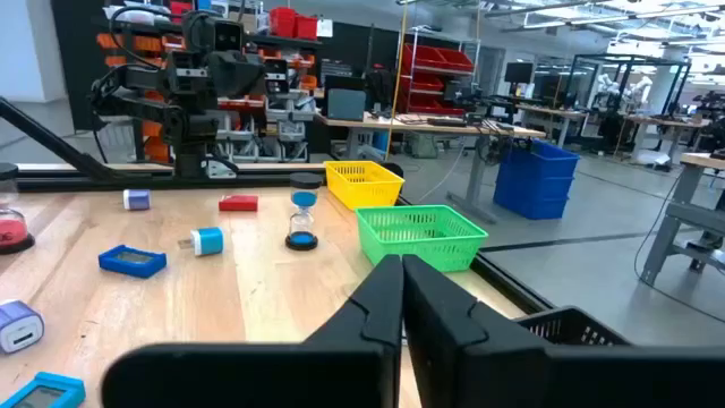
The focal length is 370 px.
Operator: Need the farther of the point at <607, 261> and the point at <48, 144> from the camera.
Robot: The point at <607, 261>
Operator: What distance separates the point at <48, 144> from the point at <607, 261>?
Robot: 2.88 m
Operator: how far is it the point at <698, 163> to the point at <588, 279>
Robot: 0.82 m
